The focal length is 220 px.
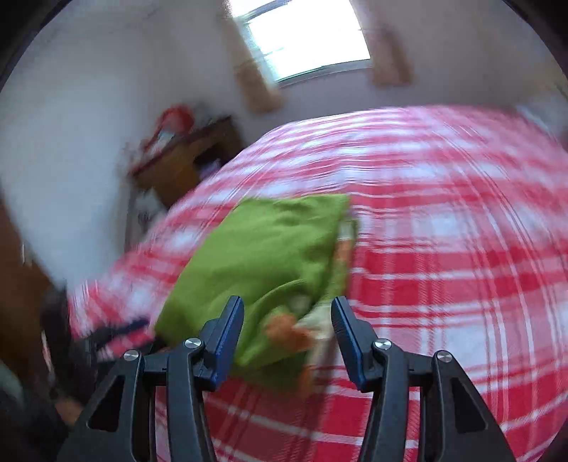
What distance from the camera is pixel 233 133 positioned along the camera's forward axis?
215.3 cm

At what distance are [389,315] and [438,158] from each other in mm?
397

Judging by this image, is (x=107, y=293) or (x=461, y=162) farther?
(x=107, y=293)

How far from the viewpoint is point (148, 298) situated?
32.2cm

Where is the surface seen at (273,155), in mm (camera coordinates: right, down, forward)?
(-41, -318, 736)

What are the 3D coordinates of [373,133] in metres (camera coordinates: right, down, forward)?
(0.291, -0.366, 0.612)

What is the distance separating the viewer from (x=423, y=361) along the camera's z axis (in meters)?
0.065

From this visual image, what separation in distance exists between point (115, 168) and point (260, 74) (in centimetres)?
164.1

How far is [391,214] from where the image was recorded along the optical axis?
0.294m

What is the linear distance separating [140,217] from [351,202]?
2.058 metres

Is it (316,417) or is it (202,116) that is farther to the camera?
(202,116)

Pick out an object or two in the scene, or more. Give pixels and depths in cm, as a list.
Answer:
- sweater (262,256): 22.1 cm

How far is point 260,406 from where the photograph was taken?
0.150m

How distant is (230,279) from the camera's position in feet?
0.694

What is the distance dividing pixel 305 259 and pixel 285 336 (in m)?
0.086

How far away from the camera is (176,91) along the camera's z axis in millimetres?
1950

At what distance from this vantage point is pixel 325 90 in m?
1.649

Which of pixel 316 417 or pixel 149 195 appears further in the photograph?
pixel 149 195
